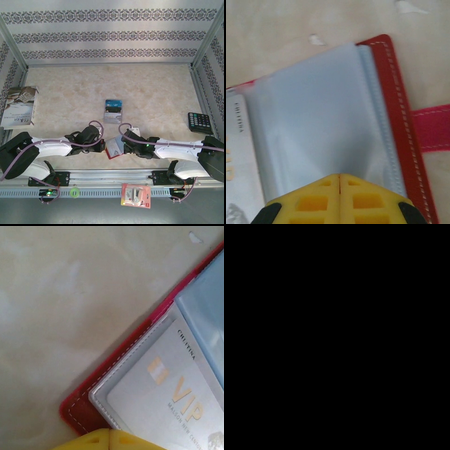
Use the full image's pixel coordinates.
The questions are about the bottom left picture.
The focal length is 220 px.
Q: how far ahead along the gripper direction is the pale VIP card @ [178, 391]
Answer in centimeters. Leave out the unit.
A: 2.0
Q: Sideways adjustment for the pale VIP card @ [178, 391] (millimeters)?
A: 33 right
